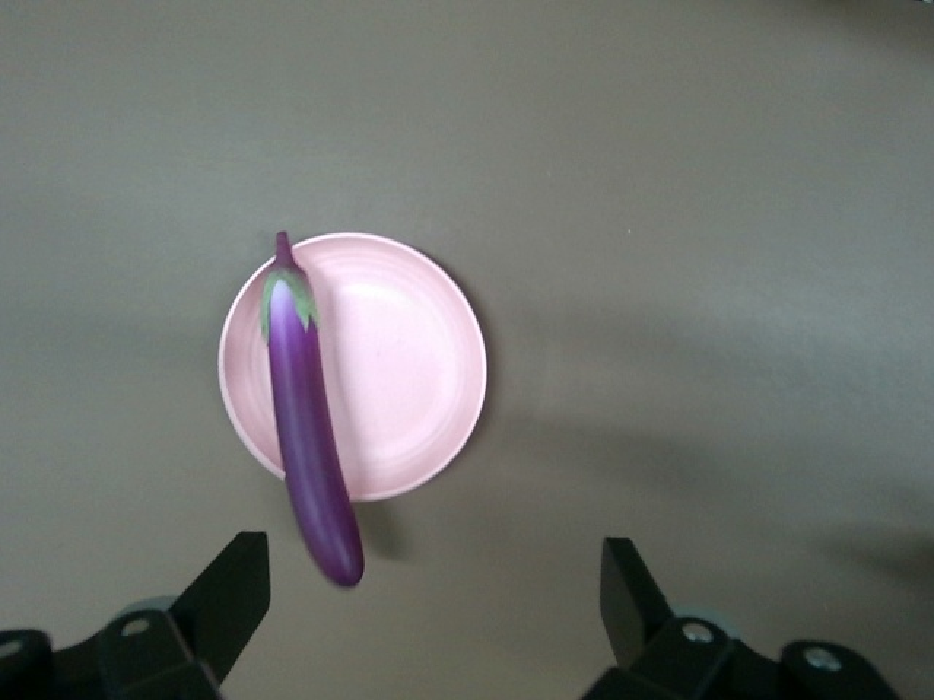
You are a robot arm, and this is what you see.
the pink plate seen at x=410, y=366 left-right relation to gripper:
left
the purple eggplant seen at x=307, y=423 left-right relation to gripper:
left
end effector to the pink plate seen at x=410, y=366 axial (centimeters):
27.0
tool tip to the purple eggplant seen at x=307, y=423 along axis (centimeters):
22.4
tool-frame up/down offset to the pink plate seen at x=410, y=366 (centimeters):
up 3.1
